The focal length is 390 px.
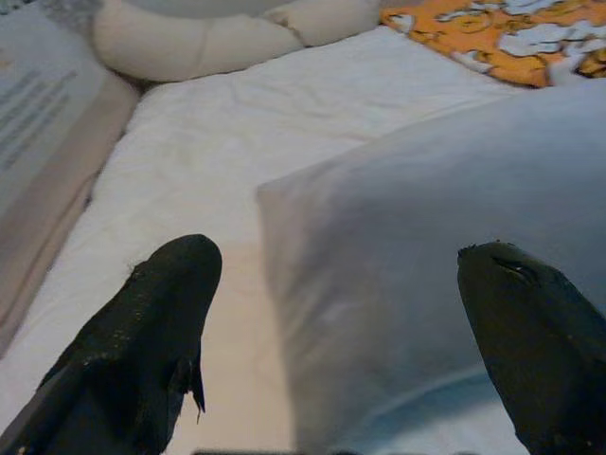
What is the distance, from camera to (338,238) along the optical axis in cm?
23.1

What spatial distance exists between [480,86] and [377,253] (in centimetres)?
59.6

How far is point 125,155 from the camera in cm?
73.9

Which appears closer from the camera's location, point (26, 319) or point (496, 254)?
point (496, 254)

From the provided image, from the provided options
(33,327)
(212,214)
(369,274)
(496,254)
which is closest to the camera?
(496,254)

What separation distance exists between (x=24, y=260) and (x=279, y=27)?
84.1 cm

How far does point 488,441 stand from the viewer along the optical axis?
263 millimetres

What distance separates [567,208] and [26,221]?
0.626m

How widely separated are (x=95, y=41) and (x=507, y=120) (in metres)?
0.998

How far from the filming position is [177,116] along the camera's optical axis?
2.753 ft

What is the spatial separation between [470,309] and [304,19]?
1096 mm

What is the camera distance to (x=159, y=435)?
0.229ft

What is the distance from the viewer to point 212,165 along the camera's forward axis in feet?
2.122

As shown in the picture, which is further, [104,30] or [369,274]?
[104,30]

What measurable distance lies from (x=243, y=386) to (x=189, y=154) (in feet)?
1.572

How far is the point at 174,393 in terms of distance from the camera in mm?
74

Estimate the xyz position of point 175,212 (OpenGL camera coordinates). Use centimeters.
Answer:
(-18.7, 2.6, -55.6)

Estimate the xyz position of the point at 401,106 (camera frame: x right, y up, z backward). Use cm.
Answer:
(17.2, 22.1, -68.4)

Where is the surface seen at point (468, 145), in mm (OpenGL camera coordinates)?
(106, 56, -251)

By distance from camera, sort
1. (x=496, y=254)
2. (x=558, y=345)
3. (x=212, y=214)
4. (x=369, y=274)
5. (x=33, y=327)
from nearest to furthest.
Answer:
1. (x=558, y=345)
2. (x=496, y=254)
3. (x=369, y=274)
4. (x=33, y=327)
5. (x=212, y=214)

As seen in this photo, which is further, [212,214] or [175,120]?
[175,120]

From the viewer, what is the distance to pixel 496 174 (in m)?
0.233

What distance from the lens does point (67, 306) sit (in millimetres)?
442
